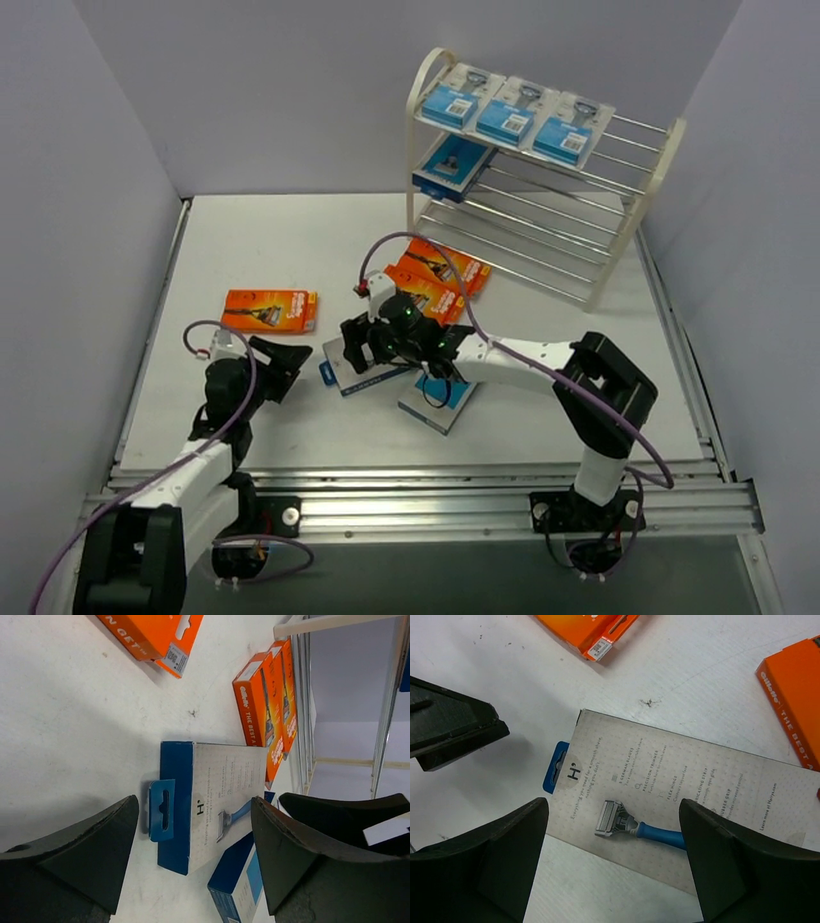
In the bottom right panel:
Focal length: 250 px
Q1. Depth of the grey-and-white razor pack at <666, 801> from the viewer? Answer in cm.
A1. Approximately 19.5cm.

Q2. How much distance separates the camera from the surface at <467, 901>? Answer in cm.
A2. Approximately 7.1cm.

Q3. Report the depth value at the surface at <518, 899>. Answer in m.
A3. Approximately 0.105m.

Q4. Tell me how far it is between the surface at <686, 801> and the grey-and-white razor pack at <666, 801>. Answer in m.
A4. Approximately 0.059m.

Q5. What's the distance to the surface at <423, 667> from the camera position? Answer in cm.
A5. Approximately 31.5cm.

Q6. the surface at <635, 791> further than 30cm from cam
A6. No.

